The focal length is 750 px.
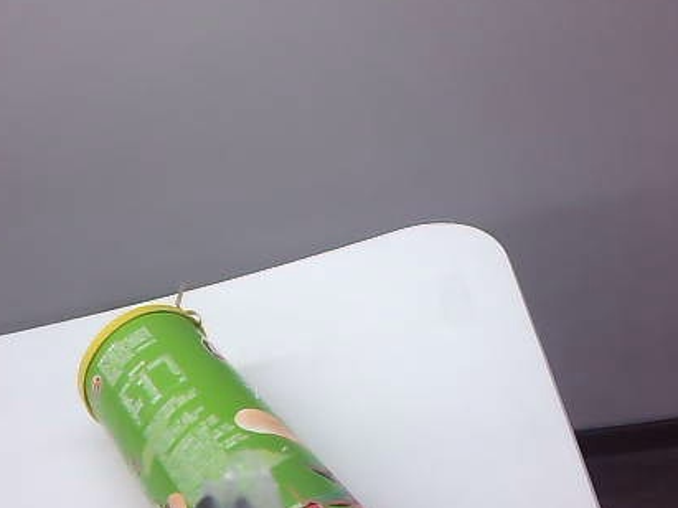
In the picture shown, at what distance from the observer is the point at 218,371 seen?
0.345m

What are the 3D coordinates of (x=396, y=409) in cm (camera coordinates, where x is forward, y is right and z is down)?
(38.3, 2.9, 7.8)

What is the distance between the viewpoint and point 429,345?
414 millimetres

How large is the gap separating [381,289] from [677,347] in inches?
26.71

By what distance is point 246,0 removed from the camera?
0.705 meters

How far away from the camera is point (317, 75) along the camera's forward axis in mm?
755

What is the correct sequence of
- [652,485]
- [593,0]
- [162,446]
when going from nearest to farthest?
[162,446]
[593,0]
[652,485]

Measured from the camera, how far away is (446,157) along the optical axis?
0.817 metres

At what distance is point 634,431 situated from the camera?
3.633 feet

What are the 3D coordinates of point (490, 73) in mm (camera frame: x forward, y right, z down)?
(757, 151, -180)

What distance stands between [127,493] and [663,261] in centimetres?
72.7

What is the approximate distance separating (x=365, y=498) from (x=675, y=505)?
2.821ft

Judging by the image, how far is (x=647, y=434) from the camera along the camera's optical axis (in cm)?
111.2

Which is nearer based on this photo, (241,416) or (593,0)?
(241,416)

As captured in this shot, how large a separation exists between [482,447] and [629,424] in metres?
0.831

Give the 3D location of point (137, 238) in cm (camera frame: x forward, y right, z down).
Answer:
(88.2, -24.1, -1.9)

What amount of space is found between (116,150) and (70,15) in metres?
0.155

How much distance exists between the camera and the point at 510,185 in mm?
841

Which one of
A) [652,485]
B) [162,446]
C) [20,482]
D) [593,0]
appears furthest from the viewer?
[652,485]

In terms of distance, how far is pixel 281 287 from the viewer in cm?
48.2

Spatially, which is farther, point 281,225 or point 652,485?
point 652,485

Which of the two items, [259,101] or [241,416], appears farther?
[259,101]

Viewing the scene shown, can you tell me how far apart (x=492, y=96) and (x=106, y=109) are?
0.402m
